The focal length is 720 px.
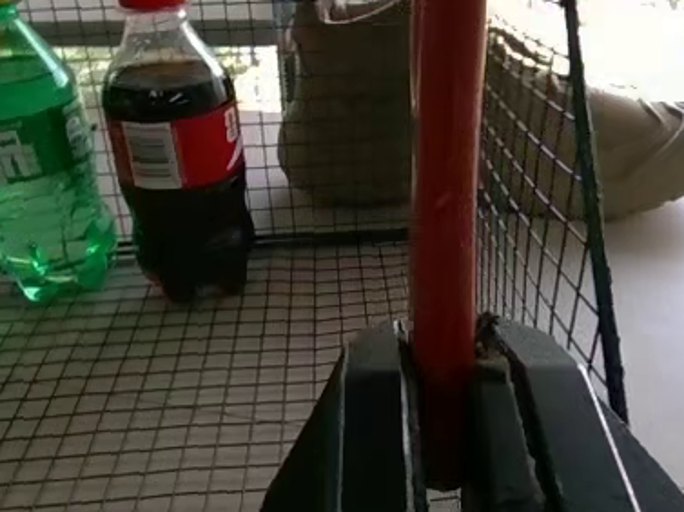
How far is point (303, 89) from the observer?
16.48 inches

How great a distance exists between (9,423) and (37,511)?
5.6 centimetres

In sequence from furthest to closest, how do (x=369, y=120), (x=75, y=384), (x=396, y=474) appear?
(x=369, y=120) > (x=75, y=384) > (x=396, y=474)

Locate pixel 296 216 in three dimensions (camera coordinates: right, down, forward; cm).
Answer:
(-2.7, -2.4, 43.9)

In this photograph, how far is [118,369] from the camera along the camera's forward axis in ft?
1.070

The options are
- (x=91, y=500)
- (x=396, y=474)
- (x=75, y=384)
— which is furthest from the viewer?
(x=75, y=384)

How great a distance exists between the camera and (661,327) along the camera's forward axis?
0.338 metres

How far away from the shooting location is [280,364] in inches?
12.83

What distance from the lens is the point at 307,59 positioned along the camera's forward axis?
0.412m

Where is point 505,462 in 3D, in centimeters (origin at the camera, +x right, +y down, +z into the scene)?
(1.6, 2.0, 6.7)

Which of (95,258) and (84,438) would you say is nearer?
(84,438)

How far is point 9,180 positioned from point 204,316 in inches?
4.34

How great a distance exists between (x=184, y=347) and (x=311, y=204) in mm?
143

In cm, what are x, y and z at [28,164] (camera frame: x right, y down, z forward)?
(-14.5, -4.2, 33.5)

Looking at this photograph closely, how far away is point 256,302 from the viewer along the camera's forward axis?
372 mm

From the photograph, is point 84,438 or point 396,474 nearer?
point 396,474

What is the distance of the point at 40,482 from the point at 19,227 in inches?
5.34

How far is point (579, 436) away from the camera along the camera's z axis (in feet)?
0.221

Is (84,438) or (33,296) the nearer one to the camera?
(84,438)

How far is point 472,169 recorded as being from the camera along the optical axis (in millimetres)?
80

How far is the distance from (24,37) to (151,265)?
0.120 m

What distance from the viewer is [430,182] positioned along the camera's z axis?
0.079 m
